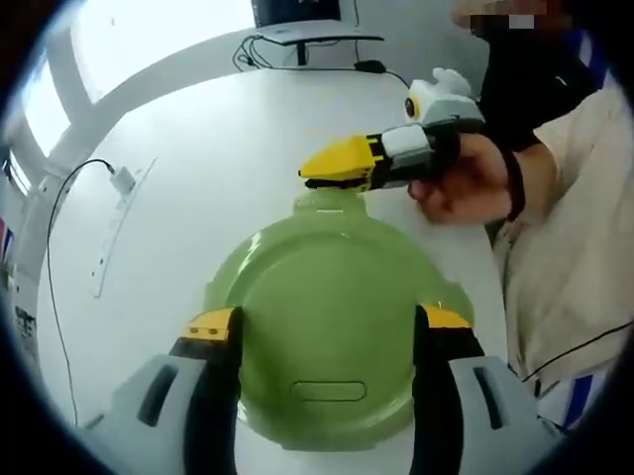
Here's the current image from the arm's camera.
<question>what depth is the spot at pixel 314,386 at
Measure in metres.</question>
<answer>approximately 0.093 m</answer>
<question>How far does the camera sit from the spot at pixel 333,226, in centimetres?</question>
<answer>approximately 12.9 cm</answer>
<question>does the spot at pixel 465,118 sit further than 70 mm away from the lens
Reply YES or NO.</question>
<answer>YES</answer>
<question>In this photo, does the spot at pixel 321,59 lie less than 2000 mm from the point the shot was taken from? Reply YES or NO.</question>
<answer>YES</answer>
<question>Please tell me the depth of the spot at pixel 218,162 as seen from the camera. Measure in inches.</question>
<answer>approximately 11.2 in</answer>
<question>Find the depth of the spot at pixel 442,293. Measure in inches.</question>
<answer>approximately 4.5 in</answer>
